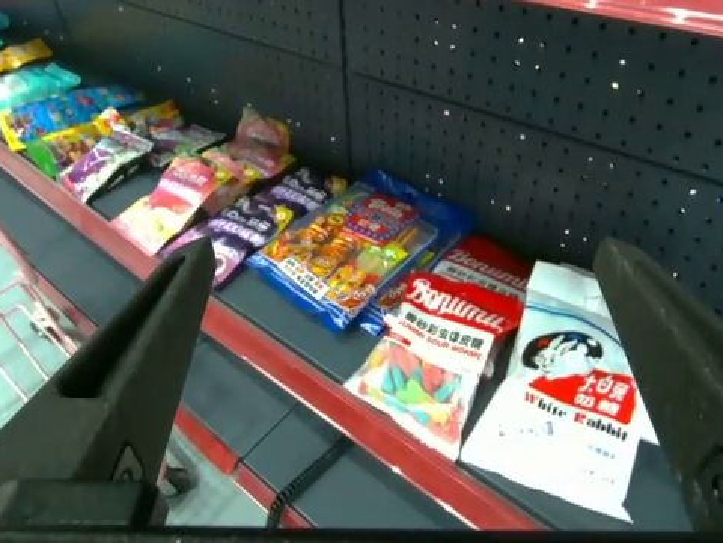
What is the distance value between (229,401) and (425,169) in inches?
22.82

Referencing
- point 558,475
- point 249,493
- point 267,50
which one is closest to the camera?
point 558,475

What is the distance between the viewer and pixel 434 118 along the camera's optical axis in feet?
1.959

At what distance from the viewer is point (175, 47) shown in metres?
0.850

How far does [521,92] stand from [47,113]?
0.816 meters

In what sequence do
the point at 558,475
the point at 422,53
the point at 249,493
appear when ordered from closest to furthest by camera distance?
1. the point at 558,475
2. the point at 422,53
3. the point at 249,493

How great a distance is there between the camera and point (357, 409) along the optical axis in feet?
1.579

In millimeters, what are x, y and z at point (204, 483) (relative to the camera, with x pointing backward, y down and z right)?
(-902, 388, -288)

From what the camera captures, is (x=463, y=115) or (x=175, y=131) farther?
(x=175, y=131)

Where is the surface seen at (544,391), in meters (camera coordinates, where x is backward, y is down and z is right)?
(-0.442, 0.108, 0.165)

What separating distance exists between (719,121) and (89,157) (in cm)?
81.9

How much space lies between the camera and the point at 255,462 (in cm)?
85.3

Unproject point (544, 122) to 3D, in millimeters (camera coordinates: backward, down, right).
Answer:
(-515, -155, 192)

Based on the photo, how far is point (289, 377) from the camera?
532mm

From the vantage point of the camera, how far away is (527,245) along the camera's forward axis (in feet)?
2.025

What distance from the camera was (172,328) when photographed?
101 millimetres

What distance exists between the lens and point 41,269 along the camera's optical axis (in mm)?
1208

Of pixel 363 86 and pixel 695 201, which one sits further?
pixel 363 86

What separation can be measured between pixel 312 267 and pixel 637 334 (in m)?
0.476

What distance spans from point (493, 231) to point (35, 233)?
1228 millimetres

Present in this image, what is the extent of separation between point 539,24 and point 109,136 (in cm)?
67.1

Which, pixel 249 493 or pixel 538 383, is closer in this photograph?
pixel 538 383

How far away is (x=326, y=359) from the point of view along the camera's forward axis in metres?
0.519
